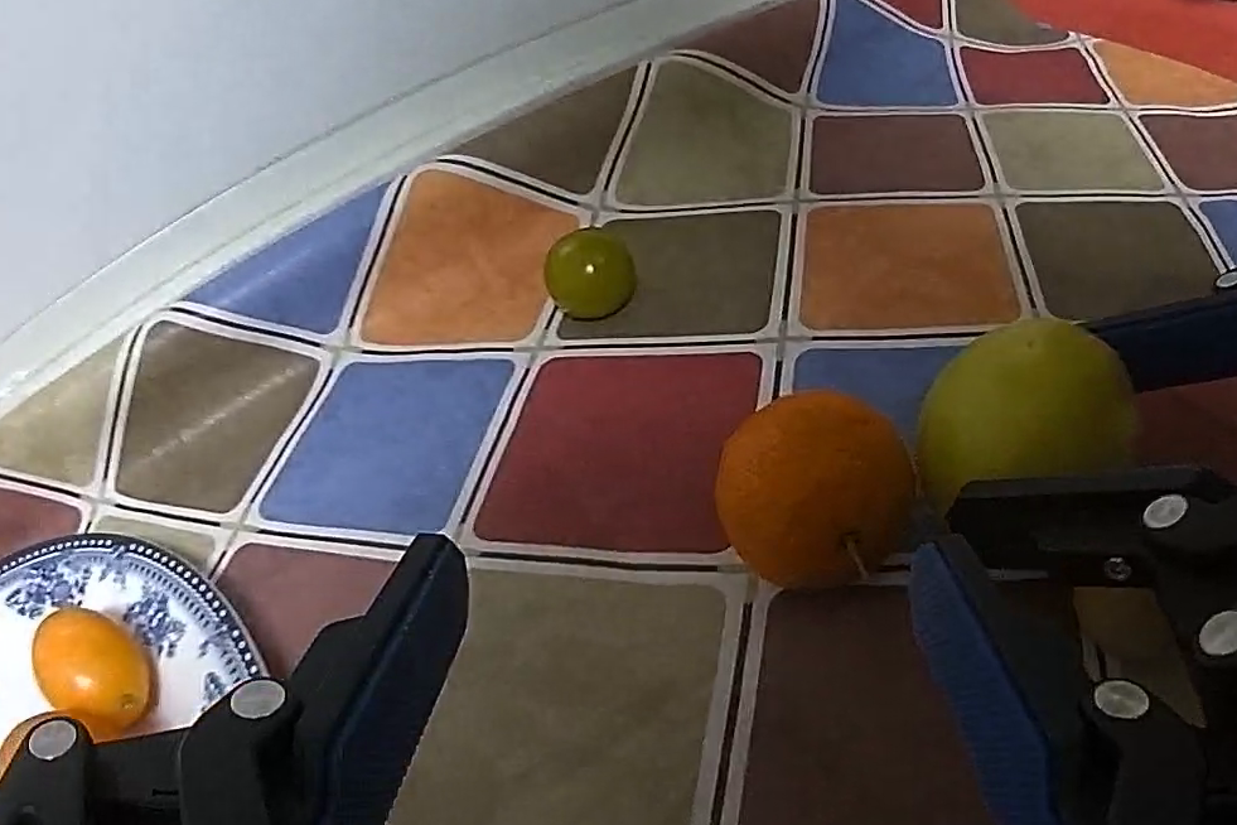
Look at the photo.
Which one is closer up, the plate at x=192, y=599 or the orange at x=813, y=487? the orange
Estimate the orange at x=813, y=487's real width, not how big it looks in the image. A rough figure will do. 40mm
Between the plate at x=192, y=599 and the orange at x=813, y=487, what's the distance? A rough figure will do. 159mm
